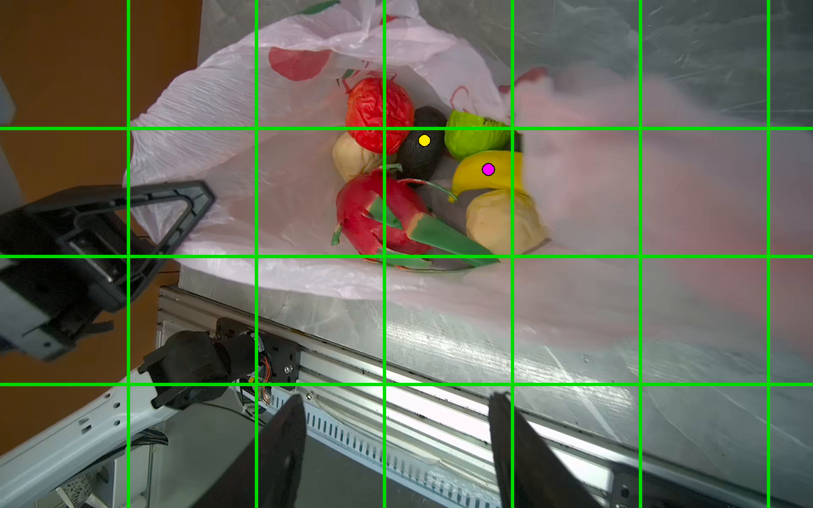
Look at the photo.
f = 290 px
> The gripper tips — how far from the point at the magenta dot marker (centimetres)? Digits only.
23.7
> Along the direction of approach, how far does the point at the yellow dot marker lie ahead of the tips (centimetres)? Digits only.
26.3
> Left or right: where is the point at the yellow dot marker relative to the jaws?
right
